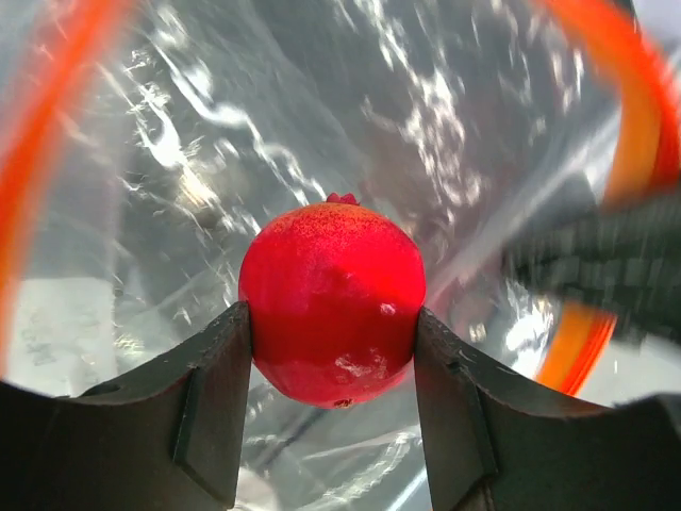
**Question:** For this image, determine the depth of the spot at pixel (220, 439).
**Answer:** ~0.10 meters

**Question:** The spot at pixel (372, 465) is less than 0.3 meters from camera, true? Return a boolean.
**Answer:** false

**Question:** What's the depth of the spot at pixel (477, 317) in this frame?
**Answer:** ~0.38 meters

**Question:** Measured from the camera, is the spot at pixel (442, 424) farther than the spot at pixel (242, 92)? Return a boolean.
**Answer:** false

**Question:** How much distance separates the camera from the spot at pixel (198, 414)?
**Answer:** ~0.08 meters

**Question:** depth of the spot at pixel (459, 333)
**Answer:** ~0.37 meters

